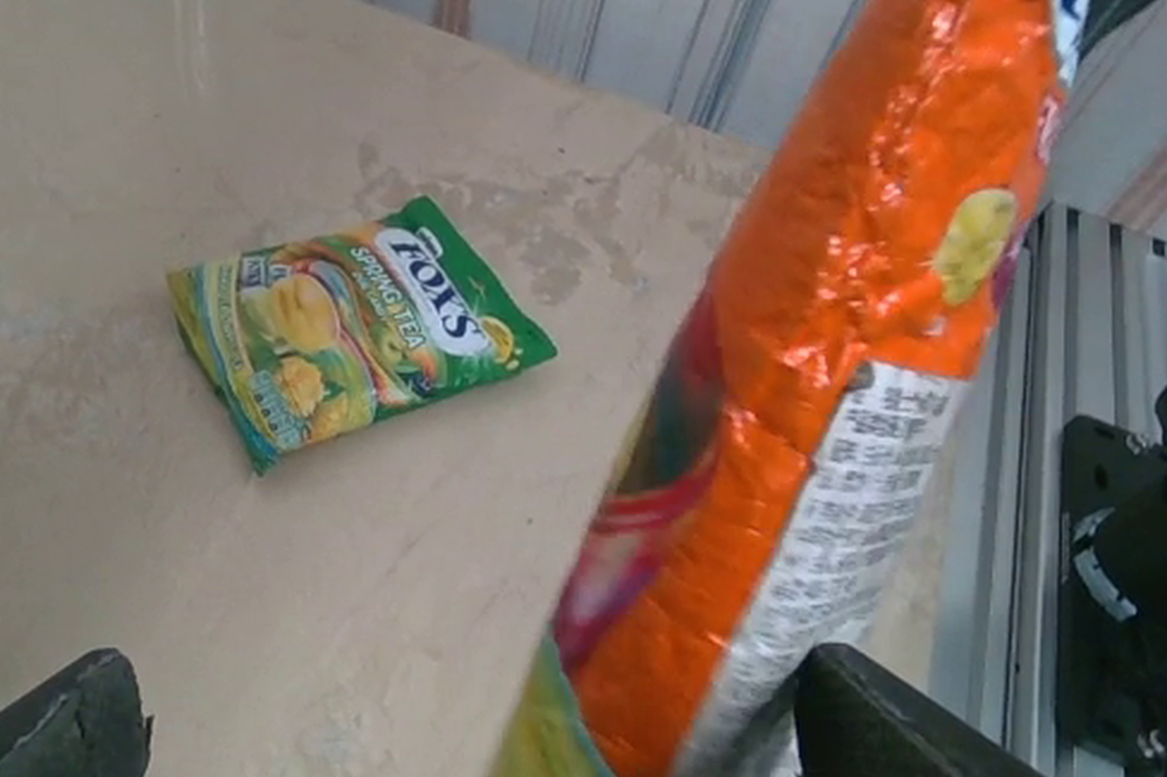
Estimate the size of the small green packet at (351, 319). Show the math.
Real span ~ 16.3 cm
Edges: (210, 374), (486, 268)
Span in pixels = sqrt((486 - 210)**2 + (374 - 268)**2) = 296 px
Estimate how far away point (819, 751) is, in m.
0.09
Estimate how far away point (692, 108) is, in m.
0.73
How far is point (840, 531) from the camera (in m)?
0.08
